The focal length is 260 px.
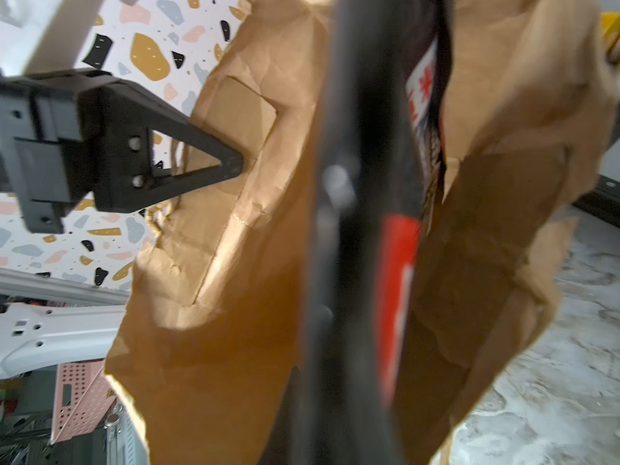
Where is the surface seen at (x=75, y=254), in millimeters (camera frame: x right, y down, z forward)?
(-502, 44, 558)

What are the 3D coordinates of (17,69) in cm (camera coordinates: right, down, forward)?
(-13.0, -6.8, 11.5)

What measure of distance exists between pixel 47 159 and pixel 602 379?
17.06 inches

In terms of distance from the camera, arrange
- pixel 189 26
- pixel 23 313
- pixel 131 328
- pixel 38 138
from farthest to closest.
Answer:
pixel 189 26 > pixel 23 313 > pixel 131 328 > pixel 38 138

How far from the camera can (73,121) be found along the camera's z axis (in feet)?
0.37

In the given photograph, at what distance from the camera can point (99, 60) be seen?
425 millimetres

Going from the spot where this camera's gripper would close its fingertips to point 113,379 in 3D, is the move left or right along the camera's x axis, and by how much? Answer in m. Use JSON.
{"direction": "left", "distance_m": 0.119}

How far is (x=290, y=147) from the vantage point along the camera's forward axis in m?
0.18

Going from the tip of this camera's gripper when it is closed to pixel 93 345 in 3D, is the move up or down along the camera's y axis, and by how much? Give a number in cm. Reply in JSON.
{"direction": "down", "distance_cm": 7.4}

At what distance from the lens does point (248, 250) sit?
192 millimetres

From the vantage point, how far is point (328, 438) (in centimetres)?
6.0

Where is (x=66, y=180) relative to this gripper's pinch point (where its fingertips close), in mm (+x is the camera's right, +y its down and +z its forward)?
(-114, -73, 25)

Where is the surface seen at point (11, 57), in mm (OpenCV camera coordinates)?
(-132, -72, 114)

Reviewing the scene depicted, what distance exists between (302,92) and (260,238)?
0.318 ft

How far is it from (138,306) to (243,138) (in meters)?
0.13

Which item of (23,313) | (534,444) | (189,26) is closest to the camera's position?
(534,444)

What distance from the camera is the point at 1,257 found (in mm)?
495

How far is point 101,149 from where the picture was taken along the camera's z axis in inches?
5.37

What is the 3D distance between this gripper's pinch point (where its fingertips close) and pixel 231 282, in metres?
0.12

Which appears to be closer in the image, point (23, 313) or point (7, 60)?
point (7, 60)

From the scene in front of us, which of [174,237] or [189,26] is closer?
[174,237]

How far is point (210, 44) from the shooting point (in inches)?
19.07

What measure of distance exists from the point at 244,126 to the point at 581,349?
359mm

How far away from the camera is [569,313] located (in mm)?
264

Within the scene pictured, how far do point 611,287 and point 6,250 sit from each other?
902 mm

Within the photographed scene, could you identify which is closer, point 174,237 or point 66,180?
point 66,180

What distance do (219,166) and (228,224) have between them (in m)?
0.04
